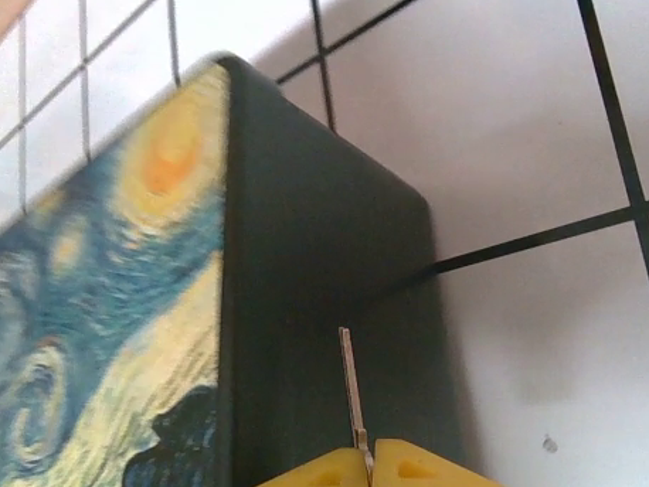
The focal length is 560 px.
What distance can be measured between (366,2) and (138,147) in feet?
0.379

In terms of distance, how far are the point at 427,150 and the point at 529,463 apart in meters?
0.105

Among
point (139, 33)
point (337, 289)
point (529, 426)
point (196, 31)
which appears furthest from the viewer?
point (139, 33)

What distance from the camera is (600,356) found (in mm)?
146

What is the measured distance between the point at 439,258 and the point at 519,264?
2.8 centimetres

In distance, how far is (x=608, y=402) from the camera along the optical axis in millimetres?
143

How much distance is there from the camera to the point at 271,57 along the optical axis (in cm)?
25.6

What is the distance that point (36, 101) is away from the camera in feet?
1.426

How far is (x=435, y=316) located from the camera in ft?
0.563

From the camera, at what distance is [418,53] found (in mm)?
201

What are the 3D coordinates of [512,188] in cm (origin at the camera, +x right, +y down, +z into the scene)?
(5.8, -1.7, 17.0)

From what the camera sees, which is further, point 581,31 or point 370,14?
point 370,14

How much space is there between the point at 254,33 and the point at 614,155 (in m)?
0.177

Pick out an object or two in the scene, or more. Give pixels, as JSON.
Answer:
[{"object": "key", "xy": [350, 387]}]

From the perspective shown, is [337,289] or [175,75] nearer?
[337,289]

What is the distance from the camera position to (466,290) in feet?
0.577

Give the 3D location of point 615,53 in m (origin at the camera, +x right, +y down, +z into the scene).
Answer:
(0.082, -0.054, 0.155)

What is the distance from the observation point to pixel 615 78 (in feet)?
0.505
